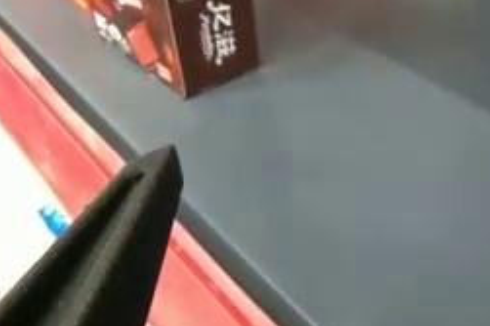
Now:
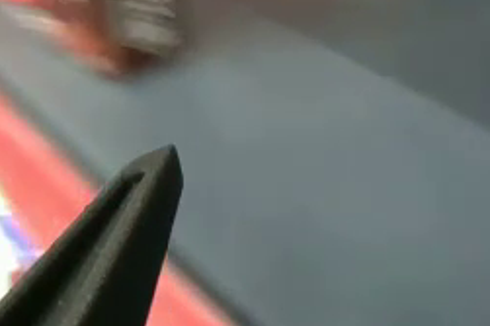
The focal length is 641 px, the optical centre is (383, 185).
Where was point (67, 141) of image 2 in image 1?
[128, 150]
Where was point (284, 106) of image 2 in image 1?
[343, 119]
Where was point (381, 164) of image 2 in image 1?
[443, 183]
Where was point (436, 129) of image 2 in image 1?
out of view
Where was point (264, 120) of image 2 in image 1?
[323, 133]
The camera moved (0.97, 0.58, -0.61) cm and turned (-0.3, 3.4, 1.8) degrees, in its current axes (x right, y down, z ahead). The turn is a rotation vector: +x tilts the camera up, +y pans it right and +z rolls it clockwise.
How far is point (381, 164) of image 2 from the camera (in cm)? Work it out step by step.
In image 1: (443, 183)
Lens distortion: small
Corrected for the turn = (443, 183) rotated by (0.3, -3.4, -1.8) degrees = (405, 178)
Shift in x = 405 - 381 = 24 px
Pixels from centre = 405 - 383 = 22 px
Depth = (focal length * move right - pixels from centre * move ahead) / shift = (641 * 0.97 - 22 * (-0.61)) / 24 = (621.77 - (-13.42)) / 24 = 635.19 / 24 = 26.5 cm
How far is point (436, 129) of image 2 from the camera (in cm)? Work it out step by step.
In image 1: out of view, so can't triangulate
Depth: about 28.6 cm
